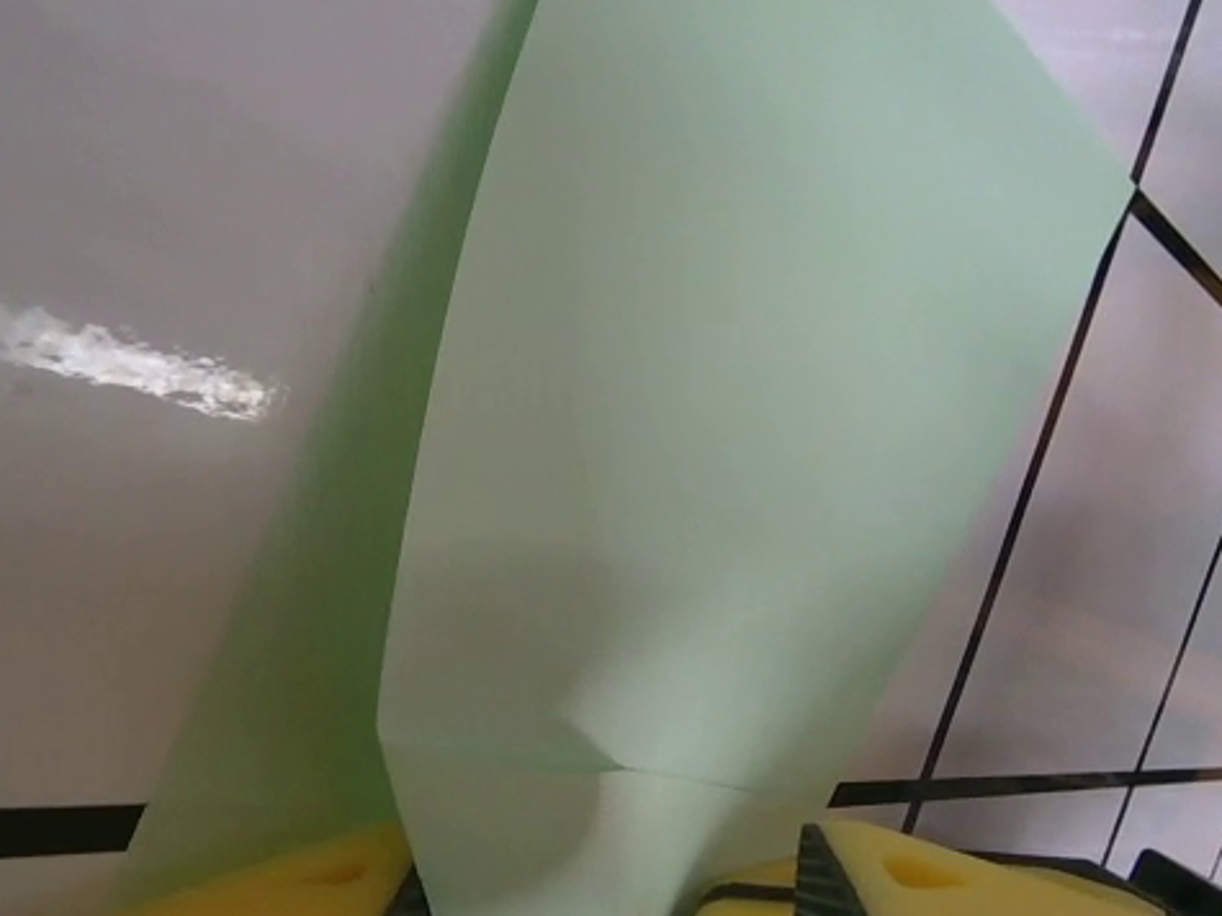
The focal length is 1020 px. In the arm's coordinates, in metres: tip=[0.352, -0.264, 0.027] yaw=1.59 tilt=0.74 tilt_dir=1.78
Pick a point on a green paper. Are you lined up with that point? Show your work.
Green paper: pixel (793, 217)
Going straight down, the gripper lands at: (531, 792)
Offset right in the image ≈ 0.037 m
Offset up in the image ≈ 0.055 m
Image right, in the arm's axes = (cos(yaw), sin(yaw)) = (cos(1.59), sin(1.59)) = (-0.019, 1.000)
Image up, in the arm's axes = (-sin(yaw), cos(yaw)) = (-1.000, -0.019)
Move = offset right × image right + offset up × image up = 0.037 × (-0.019, 1.000) + 0.055 × (-1.000, -0.019) = (-0.056, 0.036) m
New position = tip + move = (0.352, -0.264) + (-0.056, 0.036) = (0.296, -0.228) m
Length of the move = √((-0.056)² + 0.036²) = 0.067 m
Lined up (within 0.02 m)? 0.067 ≥ 0.02, so no
